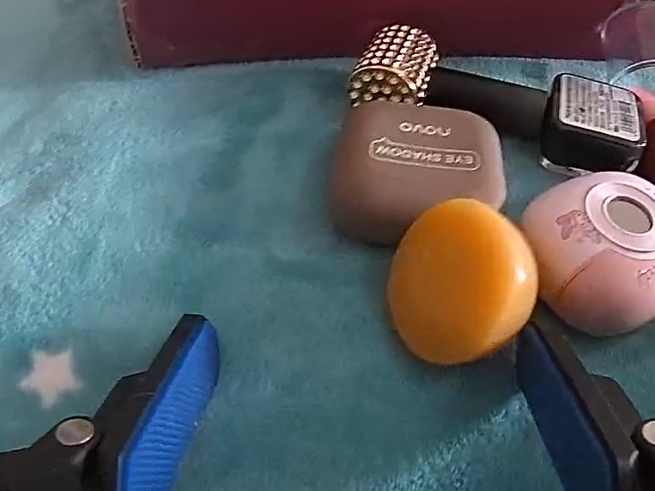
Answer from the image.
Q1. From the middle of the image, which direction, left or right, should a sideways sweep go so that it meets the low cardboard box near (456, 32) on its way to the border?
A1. Right

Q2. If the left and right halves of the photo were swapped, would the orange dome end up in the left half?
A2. Yes

